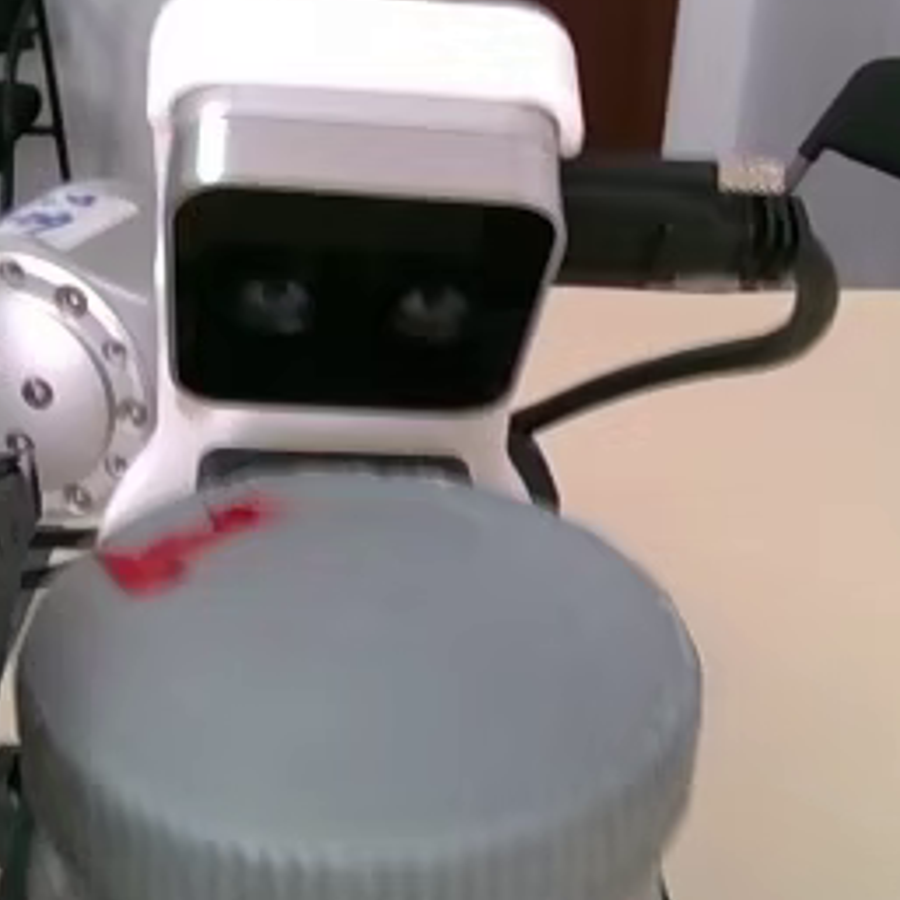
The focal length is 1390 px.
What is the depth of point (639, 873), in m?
0.087
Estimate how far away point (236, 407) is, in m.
0.166
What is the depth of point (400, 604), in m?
0.095
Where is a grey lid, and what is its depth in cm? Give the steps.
Location: (344, 716)
Edges: (22, 721), (698, 721)
Apparent size = 698 - 22 = 676 px
Physical size ~ 4.3 cm
Distance = focal length * physical size / apparent size = 1390 * 4.3 / 676 = 8.8 cm
